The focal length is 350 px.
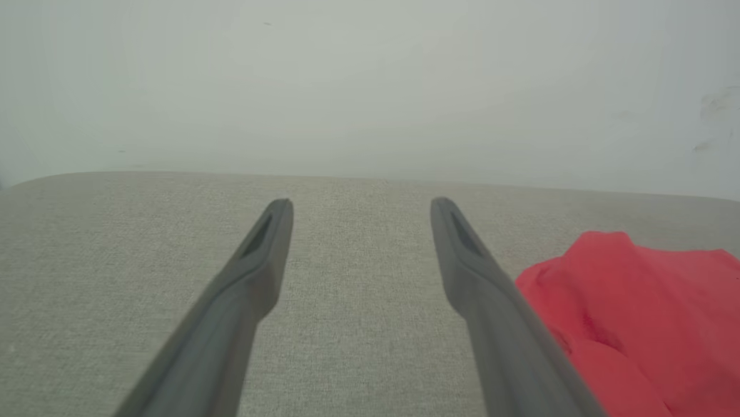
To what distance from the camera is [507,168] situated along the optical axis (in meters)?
0.680

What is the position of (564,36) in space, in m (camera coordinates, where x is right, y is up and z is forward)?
(0.325, 0.287, 0.551)

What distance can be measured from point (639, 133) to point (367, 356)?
717mm

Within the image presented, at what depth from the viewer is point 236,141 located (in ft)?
2.038

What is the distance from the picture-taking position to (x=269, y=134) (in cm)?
61.6

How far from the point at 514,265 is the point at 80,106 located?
28.13 inches

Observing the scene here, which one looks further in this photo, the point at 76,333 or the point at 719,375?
the point at 76,333

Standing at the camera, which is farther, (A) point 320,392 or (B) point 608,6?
(B) point 608,6

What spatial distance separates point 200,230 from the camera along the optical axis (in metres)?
0.329

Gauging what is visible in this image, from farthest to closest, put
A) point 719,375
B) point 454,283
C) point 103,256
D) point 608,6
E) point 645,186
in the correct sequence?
1. point 645,186
2. point 608,6
3. point 103,256
4. point 719,375
5. point 454,283

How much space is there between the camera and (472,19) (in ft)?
1.741

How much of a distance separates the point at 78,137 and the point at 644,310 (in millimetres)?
816

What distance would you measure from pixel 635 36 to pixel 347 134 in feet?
1.726

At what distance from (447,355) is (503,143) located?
0.510 metres

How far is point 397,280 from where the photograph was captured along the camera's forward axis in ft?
0.957

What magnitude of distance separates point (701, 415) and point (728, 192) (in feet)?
2.875

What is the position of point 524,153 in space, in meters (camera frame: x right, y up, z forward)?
(0.298, 0.107, 0.665)

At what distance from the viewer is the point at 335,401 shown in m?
0.209

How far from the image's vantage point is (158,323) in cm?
24.2

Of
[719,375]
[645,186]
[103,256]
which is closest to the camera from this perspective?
[719,375]

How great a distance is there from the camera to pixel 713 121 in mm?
645

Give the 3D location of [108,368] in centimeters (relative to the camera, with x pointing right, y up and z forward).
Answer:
(-16.0, -9.8, 21.3)

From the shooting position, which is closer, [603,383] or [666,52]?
[603,383]
